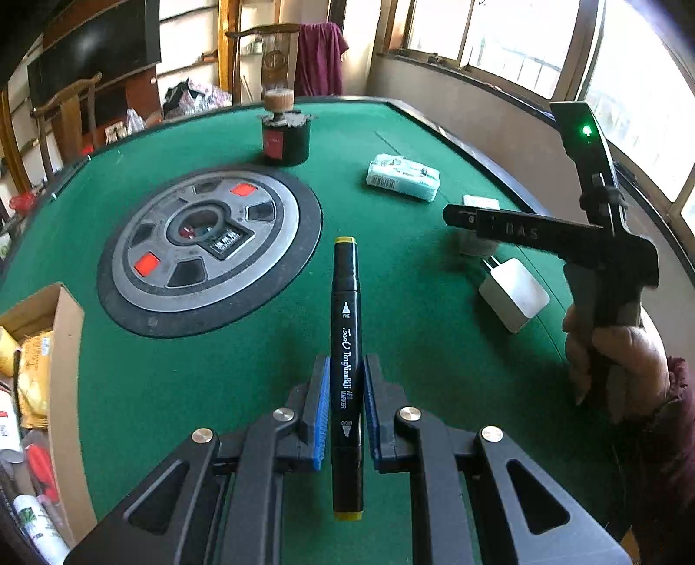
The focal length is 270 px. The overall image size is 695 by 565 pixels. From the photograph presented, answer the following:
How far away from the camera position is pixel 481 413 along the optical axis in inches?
5.62

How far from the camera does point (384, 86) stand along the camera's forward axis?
4.765 ft

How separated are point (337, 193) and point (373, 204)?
3.9 centimetres

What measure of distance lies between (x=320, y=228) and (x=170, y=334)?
0.483ft

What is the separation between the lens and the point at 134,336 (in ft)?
0.477

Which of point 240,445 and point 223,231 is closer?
point 240,445

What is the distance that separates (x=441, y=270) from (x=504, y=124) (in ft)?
3.717

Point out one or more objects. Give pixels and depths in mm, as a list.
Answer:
- green felt table (391, 304): 186 mm
- charger (515, 294): 174 mm
- black art marker (345, 348): 110 mm
- round dark panel (209, 248): 198 mm

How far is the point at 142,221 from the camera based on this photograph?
21.2 centimetres

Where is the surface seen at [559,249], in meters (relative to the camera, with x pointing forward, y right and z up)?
(0.115, 0.122, 0.025)

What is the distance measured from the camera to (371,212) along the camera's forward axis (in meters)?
0.248

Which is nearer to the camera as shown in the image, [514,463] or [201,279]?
[514,463]

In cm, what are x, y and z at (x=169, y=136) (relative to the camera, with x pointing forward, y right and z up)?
(35.4, -33.2, 29.2)

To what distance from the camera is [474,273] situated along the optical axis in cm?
21.5

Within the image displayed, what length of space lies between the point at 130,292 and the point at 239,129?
0.339 meters

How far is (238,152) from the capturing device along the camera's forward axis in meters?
0.306

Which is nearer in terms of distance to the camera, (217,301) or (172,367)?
(172,367)

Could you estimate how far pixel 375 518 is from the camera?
0.103 m
